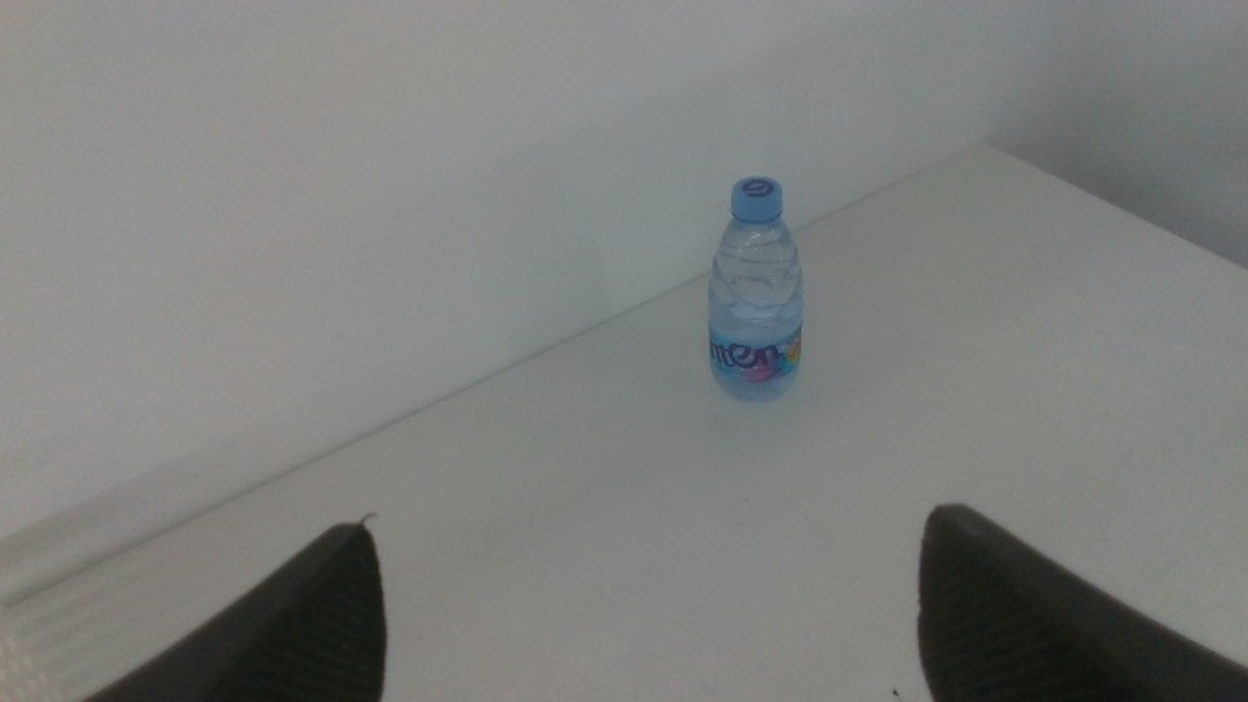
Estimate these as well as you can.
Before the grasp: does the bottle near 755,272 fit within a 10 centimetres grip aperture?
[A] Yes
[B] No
A
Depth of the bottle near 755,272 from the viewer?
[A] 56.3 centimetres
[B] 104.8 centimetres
A
